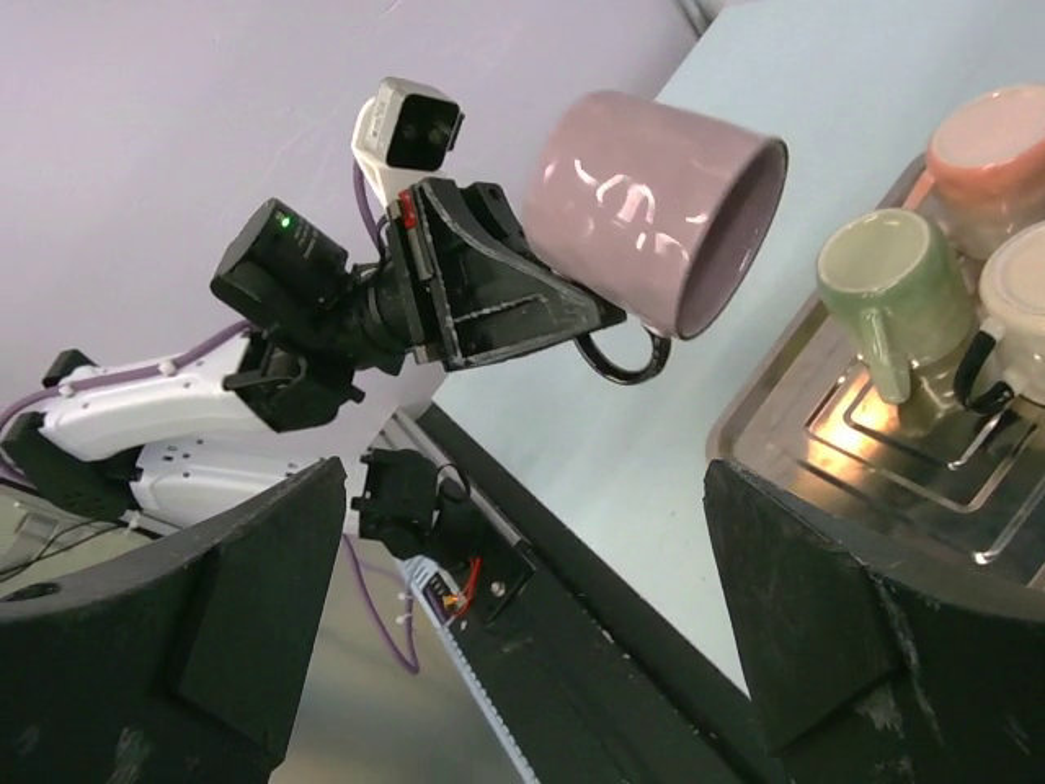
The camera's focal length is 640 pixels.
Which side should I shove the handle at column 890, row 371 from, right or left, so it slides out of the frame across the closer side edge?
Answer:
left
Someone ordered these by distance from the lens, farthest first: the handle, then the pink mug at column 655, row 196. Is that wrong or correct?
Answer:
correct
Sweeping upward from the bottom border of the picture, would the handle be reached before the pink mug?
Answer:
yes
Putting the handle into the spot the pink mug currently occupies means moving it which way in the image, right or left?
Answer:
left
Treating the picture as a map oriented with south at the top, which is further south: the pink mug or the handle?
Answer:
the pink mug
